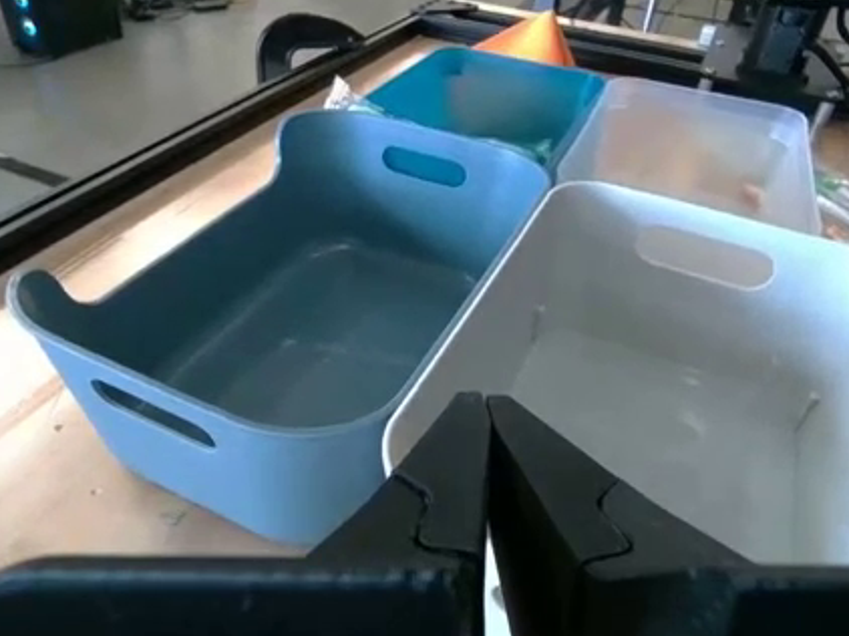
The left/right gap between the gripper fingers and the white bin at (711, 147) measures 19.5 cm right.
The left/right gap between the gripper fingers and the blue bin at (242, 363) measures 9.4 cm left.
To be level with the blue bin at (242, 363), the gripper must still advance 18.2 cm.
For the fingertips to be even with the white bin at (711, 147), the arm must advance 38.2 cm.
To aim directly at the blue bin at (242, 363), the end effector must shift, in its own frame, down.
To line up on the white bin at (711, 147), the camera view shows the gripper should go up.
